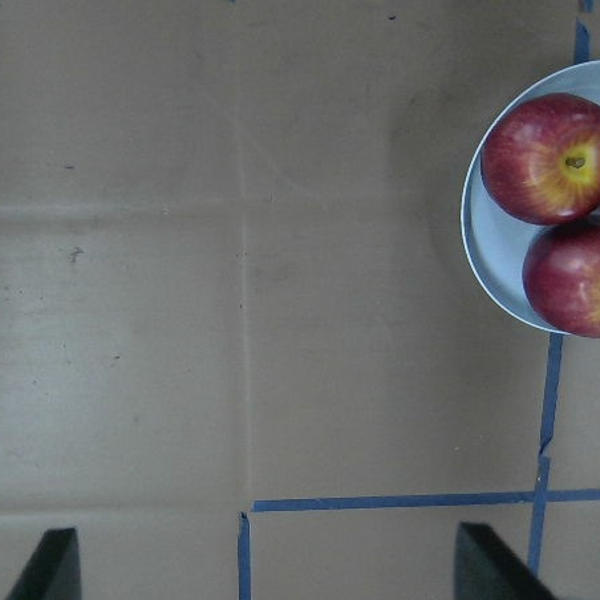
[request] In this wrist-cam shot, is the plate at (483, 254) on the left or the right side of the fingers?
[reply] Right, that's it.
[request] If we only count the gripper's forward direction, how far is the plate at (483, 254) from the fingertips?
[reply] 0.289 metres forward.
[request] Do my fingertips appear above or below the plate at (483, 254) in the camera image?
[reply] In the camera image, the fingertips are below the plate at (483, 254).
